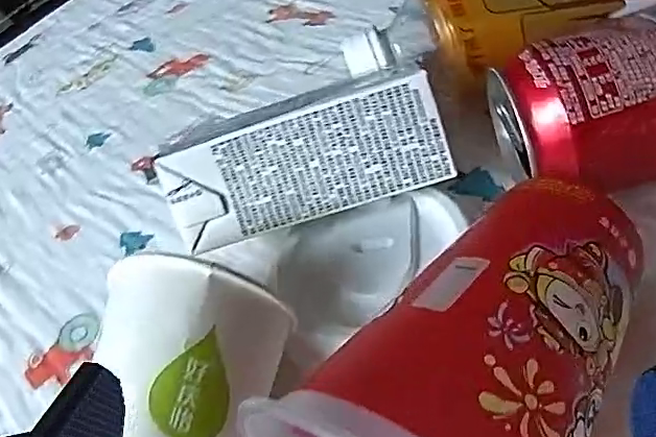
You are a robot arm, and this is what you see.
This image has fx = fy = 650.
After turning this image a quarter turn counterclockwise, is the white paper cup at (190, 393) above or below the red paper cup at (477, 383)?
Below
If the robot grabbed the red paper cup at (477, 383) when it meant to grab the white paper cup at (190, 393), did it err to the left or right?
Right
